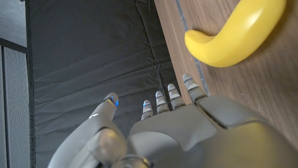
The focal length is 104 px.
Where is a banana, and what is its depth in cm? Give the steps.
Pixel: (235, 34)
Edge pixels: (231, 14), (252, 52)
Size in the image = √((252 - 231)² + (52 - 14)²) = 43 px
Actual size ≈ 3.8 cm
Distance = focal length · actual size / size in the image = 104 · 3.8 / 43 = 9.2 cm
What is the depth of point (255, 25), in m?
0.08
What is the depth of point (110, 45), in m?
0.61
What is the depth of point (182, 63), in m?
0.35
